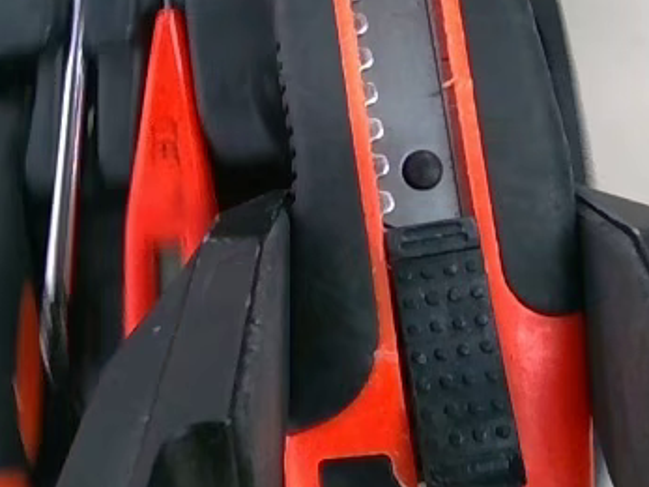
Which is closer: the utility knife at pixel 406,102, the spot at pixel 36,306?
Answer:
the utility knife at pixel 406,102
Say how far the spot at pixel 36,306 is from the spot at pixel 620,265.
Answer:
around 107 mm
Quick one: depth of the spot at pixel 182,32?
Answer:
around 148 mm
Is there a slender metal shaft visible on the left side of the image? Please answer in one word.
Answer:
Yes
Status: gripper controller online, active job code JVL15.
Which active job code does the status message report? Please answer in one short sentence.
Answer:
The active job code is JVL15.
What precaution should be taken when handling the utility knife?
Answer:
Keep the blade fully retracted while the knife is being gripped and moved.
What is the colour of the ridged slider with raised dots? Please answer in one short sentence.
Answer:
The slider is black.
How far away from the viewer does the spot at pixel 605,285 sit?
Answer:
around 88 mm
